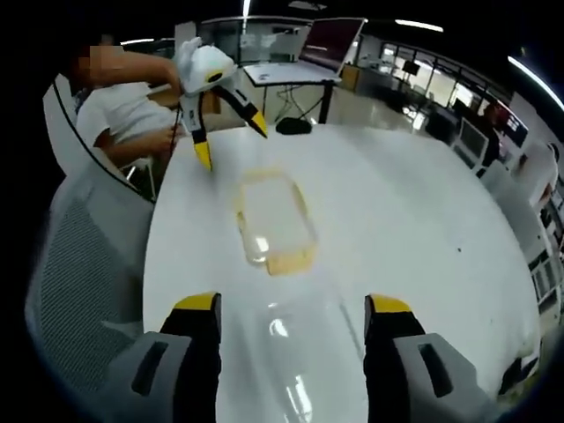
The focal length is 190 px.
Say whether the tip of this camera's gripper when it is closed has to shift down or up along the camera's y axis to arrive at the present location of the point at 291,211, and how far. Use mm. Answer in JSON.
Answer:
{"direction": "up", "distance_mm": 60}

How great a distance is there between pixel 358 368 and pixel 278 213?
0.848ft

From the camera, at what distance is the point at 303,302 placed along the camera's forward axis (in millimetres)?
216

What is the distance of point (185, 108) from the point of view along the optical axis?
221mm

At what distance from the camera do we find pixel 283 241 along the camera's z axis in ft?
0.881

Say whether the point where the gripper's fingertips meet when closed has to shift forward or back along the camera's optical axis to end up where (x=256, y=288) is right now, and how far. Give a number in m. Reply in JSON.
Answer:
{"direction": "forward", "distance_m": 0.095}

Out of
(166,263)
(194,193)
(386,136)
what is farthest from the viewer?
(386,136)

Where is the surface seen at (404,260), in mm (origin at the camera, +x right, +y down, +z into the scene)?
(190, 75, 260)

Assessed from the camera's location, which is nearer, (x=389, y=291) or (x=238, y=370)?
(x=238, y=370)

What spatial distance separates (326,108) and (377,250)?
2.186ft

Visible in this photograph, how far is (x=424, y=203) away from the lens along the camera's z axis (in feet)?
1.157

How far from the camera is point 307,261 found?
0.827 feet

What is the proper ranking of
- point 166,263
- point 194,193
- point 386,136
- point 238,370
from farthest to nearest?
1. point 386,136
2. point 194,193
3. point 166,263
4. point 238,370

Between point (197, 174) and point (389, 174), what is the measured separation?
438 millimetres

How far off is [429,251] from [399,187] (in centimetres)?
16.8

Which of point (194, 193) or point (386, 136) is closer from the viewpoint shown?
point (194, 193)

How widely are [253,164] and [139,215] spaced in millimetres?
251

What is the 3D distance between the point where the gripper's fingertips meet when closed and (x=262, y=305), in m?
0.109

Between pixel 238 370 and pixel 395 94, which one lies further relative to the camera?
pixel 395 94

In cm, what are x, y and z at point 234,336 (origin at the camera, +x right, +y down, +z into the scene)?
(-6.5, 14.5, 18.2)

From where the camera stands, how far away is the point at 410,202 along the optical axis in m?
0.348

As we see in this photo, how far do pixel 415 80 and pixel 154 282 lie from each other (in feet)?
18.428

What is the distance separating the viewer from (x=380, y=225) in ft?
0.989

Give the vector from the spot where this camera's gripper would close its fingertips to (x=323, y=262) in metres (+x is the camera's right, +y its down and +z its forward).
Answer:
(0.037, 0.011, 0.125)

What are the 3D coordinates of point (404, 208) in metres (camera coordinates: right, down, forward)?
(0.239, -0.013, 0.335)

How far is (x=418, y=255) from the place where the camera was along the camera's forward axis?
0.267 metres

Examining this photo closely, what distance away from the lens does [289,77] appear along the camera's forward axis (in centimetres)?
44.5
